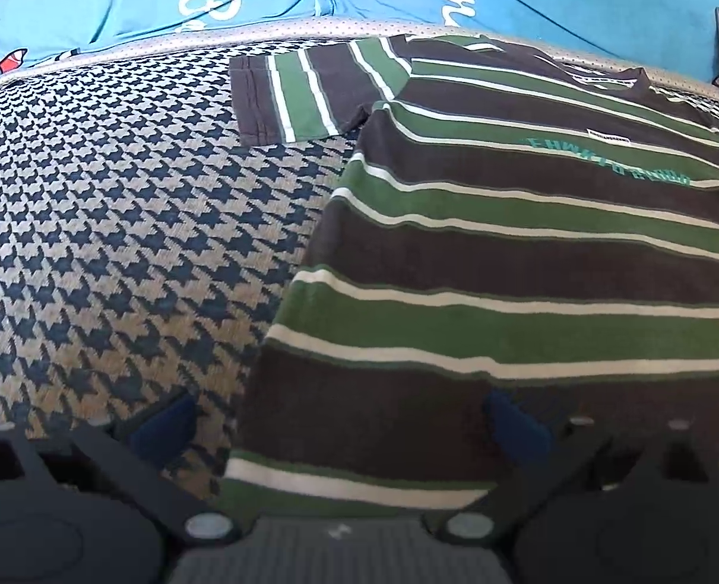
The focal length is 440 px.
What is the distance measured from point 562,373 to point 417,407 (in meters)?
0.061

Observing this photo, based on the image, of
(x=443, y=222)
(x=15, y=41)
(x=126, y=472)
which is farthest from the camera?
(x=15, y=41)

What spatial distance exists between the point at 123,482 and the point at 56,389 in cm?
12.0

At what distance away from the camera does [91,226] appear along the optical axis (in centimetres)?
22.2

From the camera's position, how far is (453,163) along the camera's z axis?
0.844 feet

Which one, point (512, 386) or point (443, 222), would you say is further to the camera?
point (443, 222)

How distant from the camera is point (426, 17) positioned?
429 mm

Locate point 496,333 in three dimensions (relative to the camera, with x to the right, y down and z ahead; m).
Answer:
(0.055, 0.017, 0.171)

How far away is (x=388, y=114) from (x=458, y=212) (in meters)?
0.085

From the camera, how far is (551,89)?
328 mm

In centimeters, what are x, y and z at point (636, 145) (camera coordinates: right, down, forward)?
(21.8, -11.4, 28.3)

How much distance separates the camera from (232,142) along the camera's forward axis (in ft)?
0.914

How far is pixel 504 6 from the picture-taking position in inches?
16.32

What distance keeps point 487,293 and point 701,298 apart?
0.410 ft

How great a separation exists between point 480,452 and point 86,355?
0.529 feet

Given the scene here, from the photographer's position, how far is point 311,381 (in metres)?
0.151

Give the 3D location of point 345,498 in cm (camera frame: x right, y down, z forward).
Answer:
(-0.4, 6.2, 12.4)

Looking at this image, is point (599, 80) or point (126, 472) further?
point (599, 80)

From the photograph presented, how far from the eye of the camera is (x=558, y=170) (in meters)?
0.257

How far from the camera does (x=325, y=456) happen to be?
0.132 m

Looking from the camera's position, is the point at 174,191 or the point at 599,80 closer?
the point at 174,191

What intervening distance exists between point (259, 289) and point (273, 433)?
7.6 cm

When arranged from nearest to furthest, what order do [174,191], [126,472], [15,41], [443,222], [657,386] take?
[126,472] → [657,386] → [443,222] → [174,191] → [15,41]
